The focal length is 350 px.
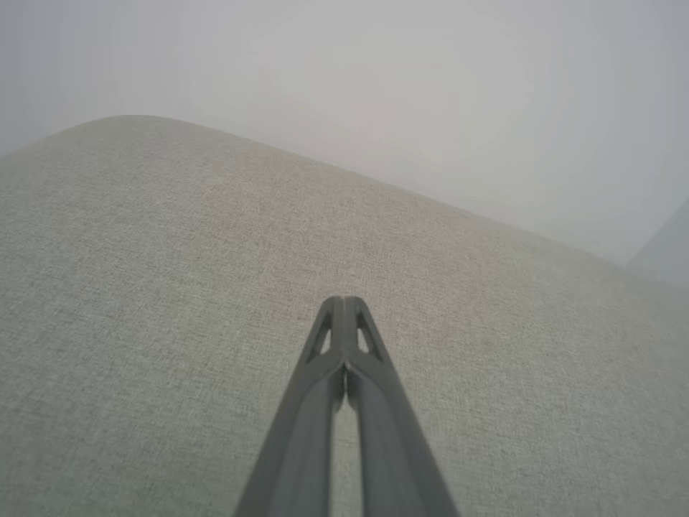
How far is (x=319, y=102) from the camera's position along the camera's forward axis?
0.61 m

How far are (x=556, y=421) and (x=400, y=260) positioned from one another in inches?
6.07

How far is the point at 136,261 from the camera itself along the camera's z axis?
0.765 ft

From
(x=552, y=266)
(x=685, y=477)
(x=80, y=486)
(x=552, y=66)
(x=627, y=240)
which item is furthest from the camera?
(x=627, y=240)

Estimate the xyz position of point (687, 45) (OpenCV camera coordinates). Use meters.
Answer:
(0.556, -0.344, 0.521)

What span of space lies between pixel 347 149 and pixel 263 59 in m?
0.21

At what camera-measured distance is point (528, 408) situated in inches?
8.51

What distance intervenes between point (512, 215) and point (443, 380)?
1.947 ft

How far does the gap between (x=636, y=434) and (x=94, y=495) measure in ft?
0.98

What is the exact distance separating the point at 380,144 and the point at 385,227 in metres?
0.36

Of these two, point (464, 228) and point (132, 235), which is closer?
point (132, 235)

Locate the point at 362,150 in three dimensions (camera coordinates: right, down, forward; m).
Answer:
(0.033, -0.203, 0.655)

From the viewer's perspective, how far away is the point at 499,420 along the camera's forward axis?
0.21 metres

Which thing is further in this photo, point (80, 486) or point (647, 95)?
point (647, 95)

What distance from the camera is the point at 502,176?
67.0 centimetres

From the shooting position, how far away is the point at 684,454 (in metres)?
0.21

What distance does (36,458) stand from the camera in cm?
14.8

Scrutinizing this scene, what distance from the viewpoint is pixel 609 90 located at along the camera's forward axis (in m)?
0.57

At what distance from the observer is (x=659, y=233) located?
2.367ft

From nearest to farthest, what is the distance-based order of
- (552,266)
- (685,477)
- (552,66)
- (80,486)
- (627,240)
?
(80,486)
(685,477)
(552,266)
(552,66)
(627,240)

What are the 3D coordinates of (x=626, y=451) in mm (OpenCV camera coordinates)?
(172, 118, 208)

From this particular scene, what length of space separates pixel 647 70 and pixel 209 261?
29.20 inches

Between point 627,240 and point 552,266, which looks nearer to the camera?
point 552,266
